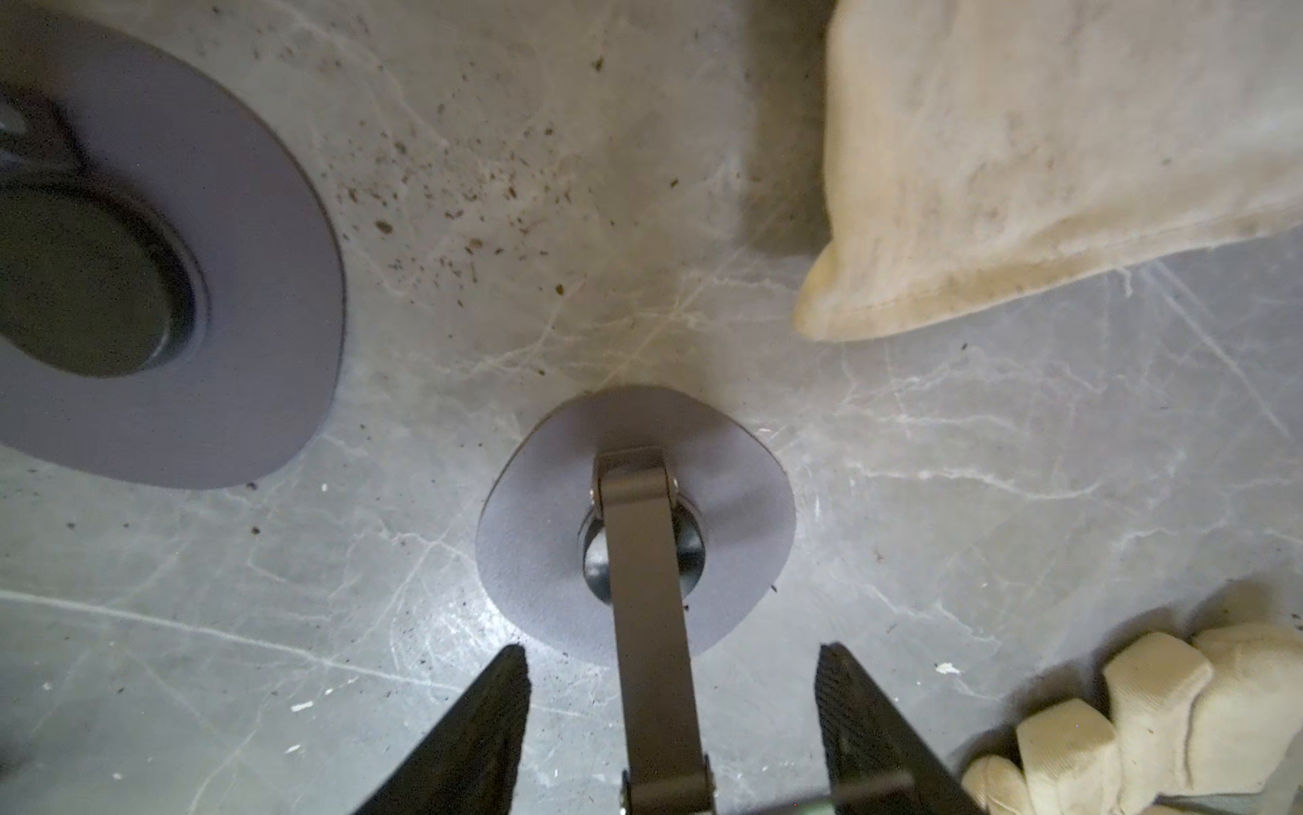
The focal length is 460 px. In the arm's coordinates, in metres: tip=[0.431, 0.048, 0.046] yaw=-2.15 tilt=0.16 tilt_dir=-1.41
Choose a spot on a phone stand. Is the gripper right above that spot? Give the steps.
Phone stand: pixel (646, 578)
Spot straight below the gripper: (668, 672)
Gap right in the picture ≈ -0.004 m
Gap up in the picture ≈ 0.018 m
Picture right, in the arm's axes = (cos(yaw), sin(yaw)) = (cos(-2.15), sin(-2.15)) = (-0.547, -0.837)
Picture up, in the arm's axes = (-sin(yaw), cos(yaw)) = (0.837, -0.547)
Move = gap right × picture right + gap up × picture up = -0.004 × (-0.547, -0.837) + 0.018 × (0.837, -0.547) = (0.017, -0.006) m
Target = tip + move = (0.431, 0.048) + (0.017, -0.006) = (0.448, 0.042) m
Distance to move = √(0.017² + (-0.006)²) = 0.018 m
Lined up (within 0.02 m)? 0.018 < 0.02, so yes
